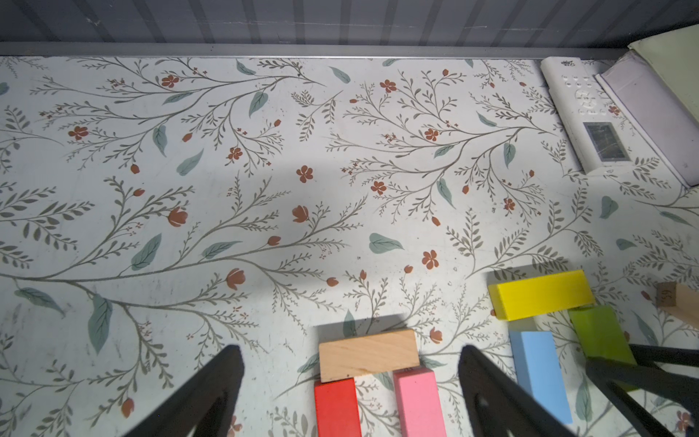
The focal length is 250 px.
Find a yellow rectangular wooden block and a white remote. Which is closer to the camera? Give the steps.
Yellow rectangular wooden block: at (353, 357), depth: about 18.3 cm
White remote: at (576, 93), depth: about 29.6 cm
Depths: 18.3 < 29.6
Closer: yellow rectangular wooden block
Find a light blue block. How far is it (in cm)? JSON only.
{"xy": [540, 377], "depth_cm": 19.3}
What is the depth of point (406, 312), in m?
0.211
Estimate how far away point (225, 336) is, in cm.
19.1
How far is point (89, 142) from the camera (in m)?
0.229
